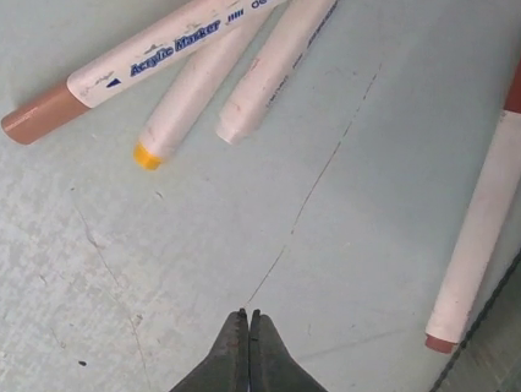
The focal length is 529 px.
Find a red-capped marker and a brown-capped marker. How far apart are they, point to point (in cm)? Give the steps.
Red-capped marker: at (495, 189), depth: about 19.0 cm
Brown-capped marker: at (162, 48), depth: about 16.0 cm
Offset in the image plane: about 12.2 cm
Depth offset = 19.0 - 16.0 = 3.0 cm
Distance = sqrt(offset in the image plane^2 + depth offset^2) = sqrt(12.2^2 + 3.0^2) = 12.6 cm
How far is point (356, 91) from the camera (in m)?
0.180
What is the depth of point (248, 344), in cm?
11.5
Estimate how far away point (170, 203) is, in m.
0.199
